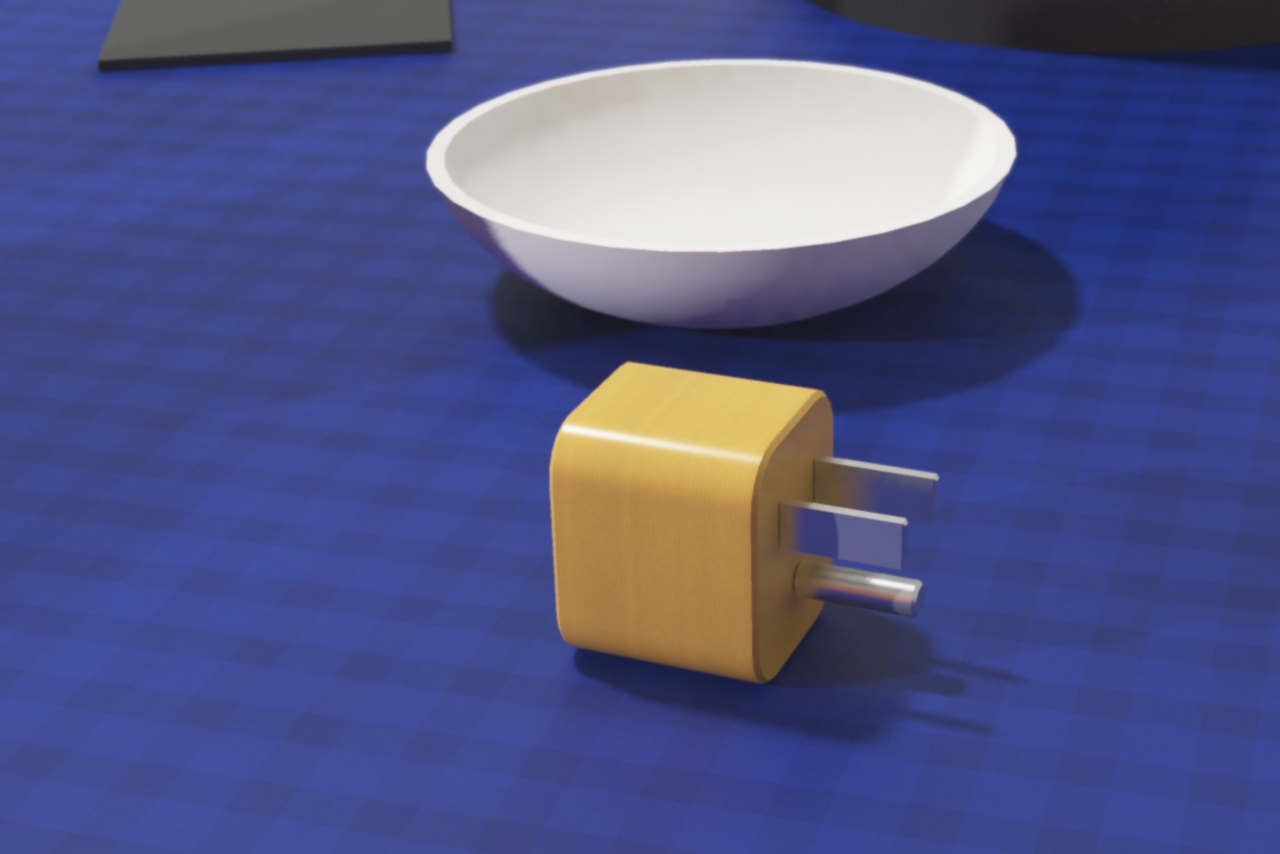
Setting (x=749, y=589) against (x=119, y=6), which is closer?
(x=749, y=589)

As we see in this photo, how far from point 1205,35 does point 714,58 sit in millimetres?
112

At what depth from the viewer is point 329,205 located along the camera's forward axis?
1.524ft

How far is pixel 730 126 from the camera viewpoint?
0.455 meters

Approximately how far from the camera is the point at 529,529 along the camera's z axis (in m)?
0.339

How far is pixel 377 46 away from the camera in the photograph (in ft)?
1.821

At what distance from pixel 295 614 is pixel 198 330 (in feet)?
0.341

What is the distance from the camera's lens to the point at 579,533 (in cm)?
29.5

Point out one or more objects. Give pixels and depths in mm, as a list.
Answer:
- charger (719, 522): 286 mm

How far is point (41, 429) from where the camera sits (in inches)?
14.75

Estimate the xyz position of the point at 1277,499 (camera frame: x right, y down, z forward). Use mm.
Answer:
(91, 10, 340)

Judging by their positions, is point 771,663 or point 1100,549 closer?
point 771,663

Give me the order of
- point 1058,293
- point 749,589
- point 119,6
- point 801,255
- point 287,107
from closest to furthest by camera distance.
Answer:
point 749,589 → point 801,255 → point 1058,293 → point 287,107 → point 119,6

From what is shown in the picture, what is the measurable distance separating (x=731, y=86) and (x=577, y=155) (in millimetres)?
34

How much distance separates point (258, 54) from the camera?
553 millimetres

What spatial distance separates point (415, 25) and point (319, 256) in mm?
144

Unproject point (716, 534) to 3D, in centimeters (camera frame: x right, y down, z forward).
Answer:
(0.9, 1.3, 28.7)

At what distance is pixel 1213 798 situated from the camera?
274 millimetres
